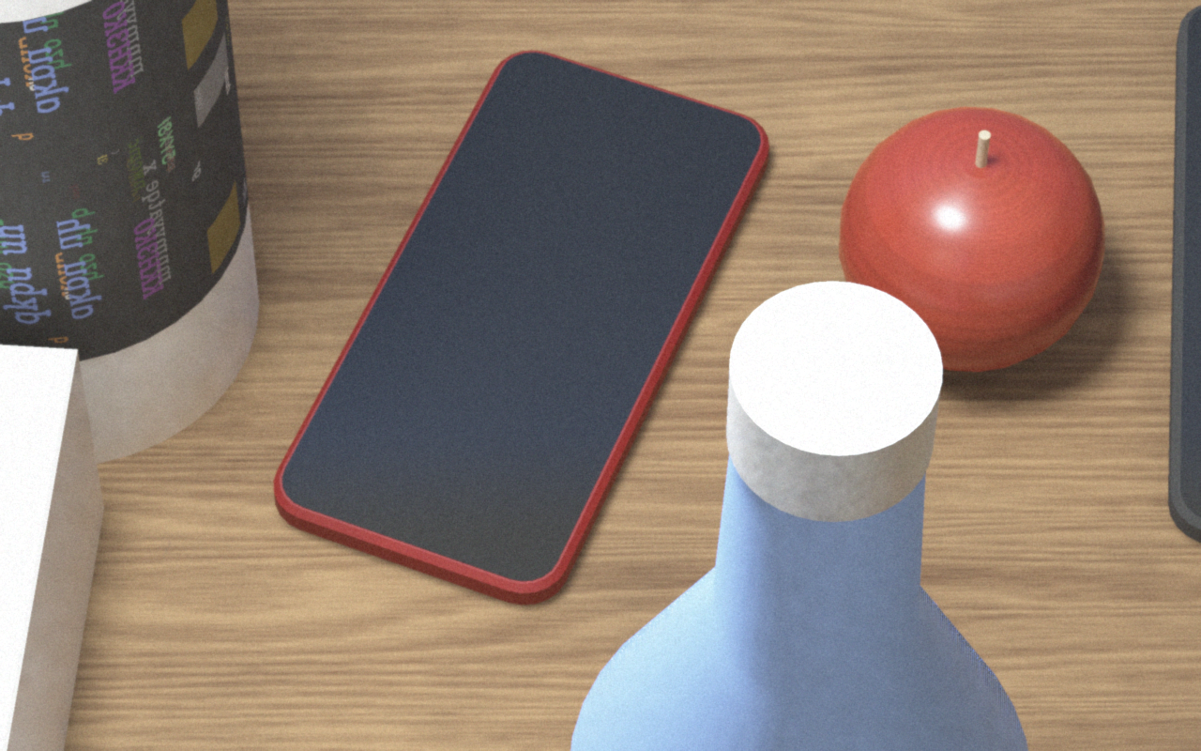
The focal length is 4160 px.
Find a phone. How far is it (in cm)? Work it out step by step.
Pixel: (523, 328)
Endpoints: (392, 259), (659, 389)
Apparent size = √((659 - 392)² + (389 - 259)²) = 297 px
Real size ≈ 7.1 cm
Distance = focal length · real size / apparent size = 4160 · 7.1 / 297 = 99.4 cm
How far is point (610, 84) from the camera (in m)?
0.995
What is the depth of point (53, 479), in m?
0.863
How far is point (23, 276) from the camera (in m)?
0.881
